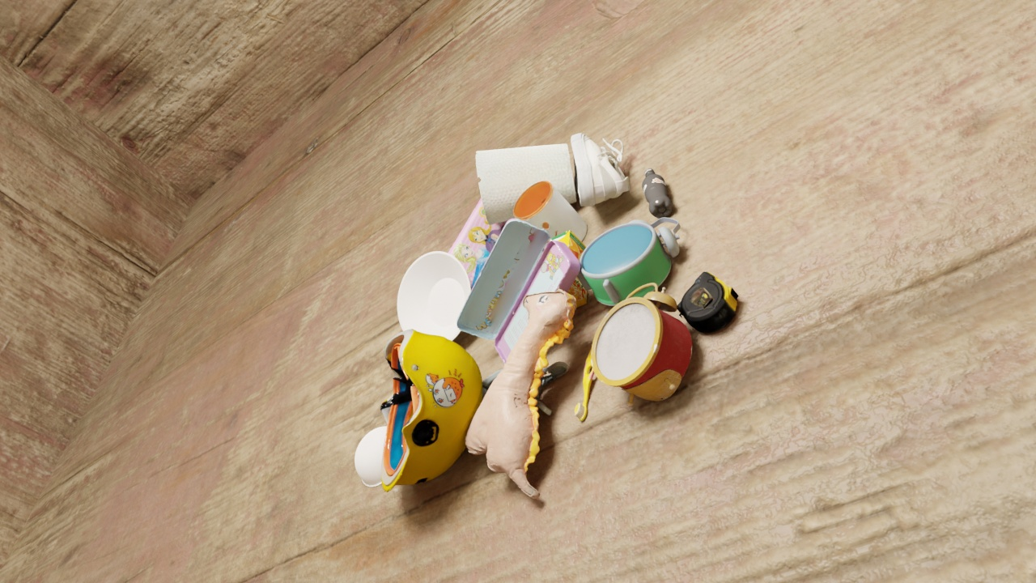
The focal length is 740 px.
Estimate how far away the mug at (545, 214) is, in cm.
125.7
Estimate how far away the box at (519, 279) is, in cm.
113.4
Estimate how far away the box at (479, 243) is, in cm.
142.2
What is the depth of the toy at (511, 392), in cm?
101.9
